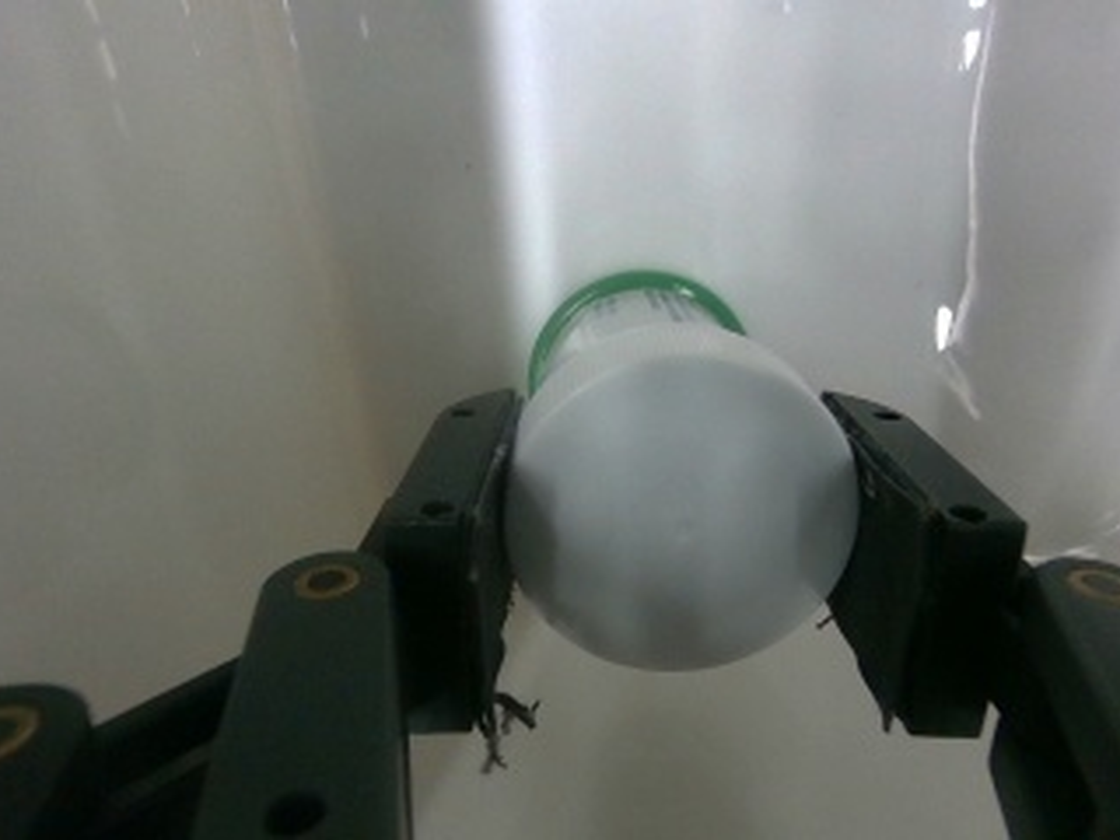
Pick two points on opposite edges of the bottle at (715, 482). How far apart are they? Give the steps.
Real size ≈ 3.9 cm
Edge pixels: (516, 443), (855, 511)
Size in the image = √((855 - 516)² + (511 - 443)²) = 346 px
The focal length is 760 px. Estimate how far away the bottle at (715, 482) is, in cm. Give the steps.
Depth = focal length × real size / size in the image = 760 × 3.9 / 346 = 8.6 cm
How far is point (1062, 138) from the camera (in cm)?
12.4
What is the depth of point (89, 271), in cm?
13.8
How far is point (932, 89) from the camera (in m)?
0.122
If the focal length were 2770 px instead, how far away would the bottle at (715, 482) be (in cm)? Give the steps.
Depth = focal length × real size / size in the image = 2770 × 3.9 / 346 = 31.2 cm
